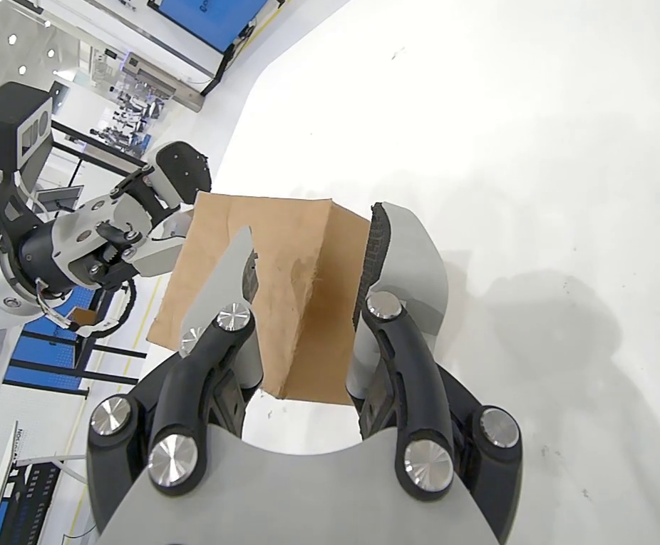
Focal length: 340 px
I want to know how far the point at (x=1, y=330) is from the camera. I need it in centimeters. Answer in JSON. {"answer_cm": 27.4}
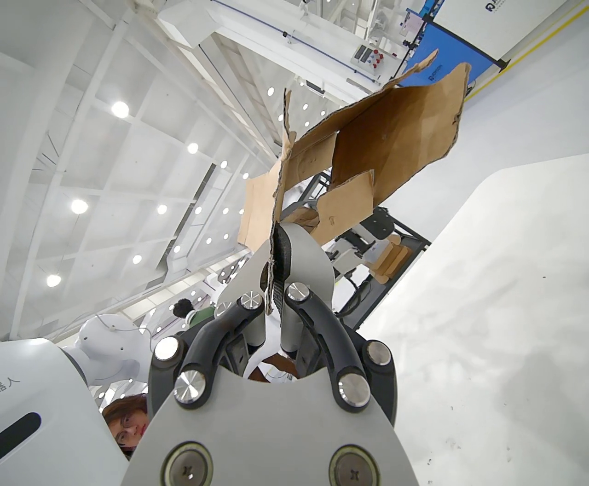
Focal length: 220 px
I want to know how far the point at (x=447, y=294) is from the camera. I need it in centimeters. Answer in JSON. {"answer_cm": 36.4}
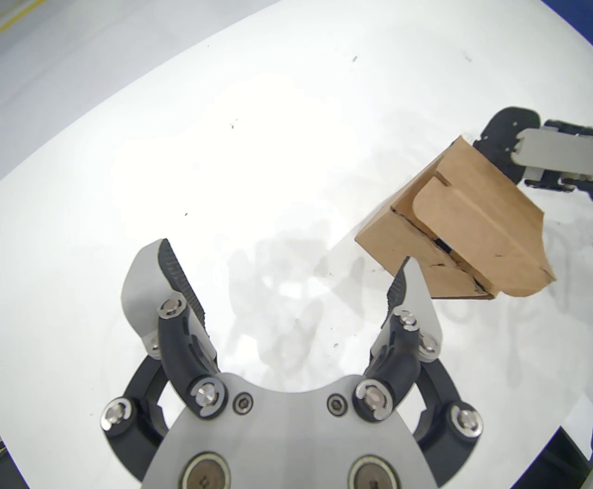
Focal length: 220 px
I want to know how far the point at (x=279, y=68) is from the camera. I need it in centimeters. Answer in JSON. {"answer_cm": 26.3}
